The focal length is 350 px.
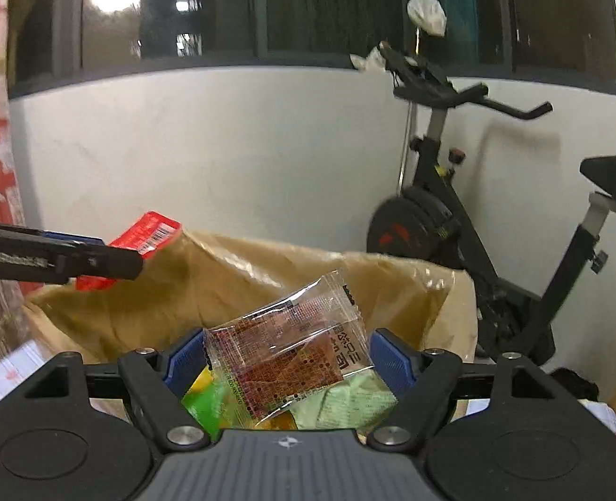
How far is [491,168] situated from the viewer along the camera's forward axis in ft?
3.808

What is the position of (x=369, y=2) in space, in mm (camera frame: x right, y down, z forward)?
(315, -1193, 1391)

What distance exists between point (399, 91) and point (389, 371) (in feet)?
3.027

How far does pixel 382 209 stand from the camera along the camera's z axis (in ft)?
4.407

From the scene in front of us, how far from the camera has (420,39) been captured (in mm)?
1394

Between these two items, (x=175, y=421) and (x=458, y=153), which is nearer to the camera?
(x=175, y=421)

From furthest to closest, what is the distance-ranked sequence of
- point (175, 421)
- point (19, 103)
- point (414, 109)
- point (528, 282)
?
point (414, 109), point (528, 282), point (19, 103), point (175, 421)

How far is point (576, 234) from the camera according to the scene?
65.0 cm

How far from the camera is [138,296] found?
304mm

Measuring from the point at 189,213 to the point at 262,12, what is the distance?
2.911ft

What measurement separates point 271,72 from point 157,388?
1251mm

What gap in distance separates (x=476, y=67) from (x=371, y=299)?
1.391 meters

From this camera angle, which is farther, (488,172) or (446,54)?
(446,54)

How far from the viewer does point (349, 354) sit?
13.8 cm

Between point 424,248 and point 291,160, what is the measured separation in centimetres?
56.5

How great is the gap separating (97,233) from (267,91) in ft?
2.500

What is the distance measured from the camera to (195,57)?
1157mm

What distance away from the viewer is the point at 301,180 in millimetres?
1317

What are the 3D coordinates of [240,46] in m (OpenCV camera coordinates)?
(-0.260, -0.823, 1.247)

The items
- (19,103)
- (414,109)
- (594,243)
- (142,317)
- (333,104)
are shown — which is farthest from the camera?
(414,109)

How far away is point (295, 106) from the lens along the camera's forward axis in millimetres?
1214

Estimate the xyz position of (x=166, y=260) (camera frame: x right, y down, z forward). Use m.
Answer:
(-0.139, 0.010, 0.330)

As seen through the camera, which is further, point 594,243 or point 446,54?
point 446,54
